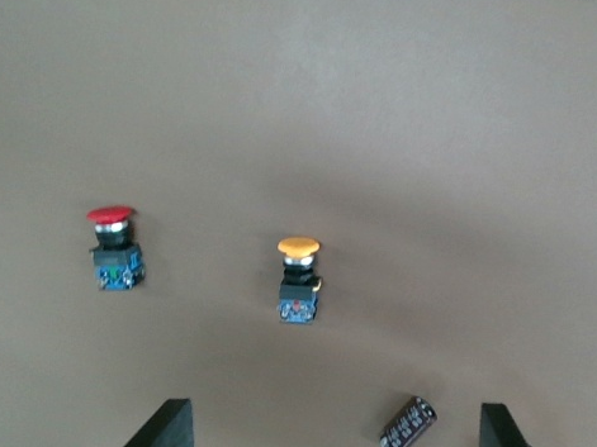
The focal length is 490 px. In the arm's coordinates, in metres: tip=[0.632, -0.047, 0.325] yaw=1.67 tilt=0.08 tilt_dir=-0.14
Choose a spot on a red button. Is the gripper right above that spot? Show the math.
Red button: at (104, 215)
Going straight down, the gripper lands at: (365, 231)
Gap right in the picture ≈ -0.244 m
Gap up in the picture ≈ 0.021 m
Picture right, in the arm's axes = (cos(yaw), sin(yaw)) = (cos(1.67), sin(1.67)) = (-0.099, 0.995)
Picture up, in the arm's axes = (-sin(yaw), cos(yaw)) = (-0.995, -0.099)
Move = gap right * picture right + gap up * picture up = -0.244 * (-0.099, 0.995) + 0.021 * (-0.995, -0.099) = (0.003, -0.245) m
New position = tip + move = (0.632, -0.047) + (0.003, -0.245) = (0.635, -0.292) m
Distance to move = sqrt(0.003^2 + (-0.245)^2) = 0.245 m
Lined up (within 0.02 m)? 0.245 >= 0.02, so no
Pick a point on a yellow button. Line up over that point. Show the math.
Yellow button: at (298, 247)
Going straight down, the gripper lands at: (365, 231)
Gap right in the picture ≈ -0.062 m
Gap up in the picture ≈ -0.010 m
Picture right, in the arm's axes = (cos(yaw), sin(yaw)) = (cos(1.67), sin(1.67)) = (-0.099, 0.995)
Picture up, in the arm's axes = (-sin(yaw), cos(yaw)) = (-0.995, -0.099)
Move = gap right * picture right + gap up * picture up = -0.062 * (-0.099, 0.995) + (-0.010) * (-0.995, -0.099) = (0.016, -0.061) m
New position = tip + move = (0.632, -0.047) + (0.016, -0.061) = (0.648, -0.108) m
Distance to move = sqrt(0.016^2 + (-0.061)^2) = 0.063 m
Already lined up (within 0.02 m)? 0.063 >= 0.02, so no
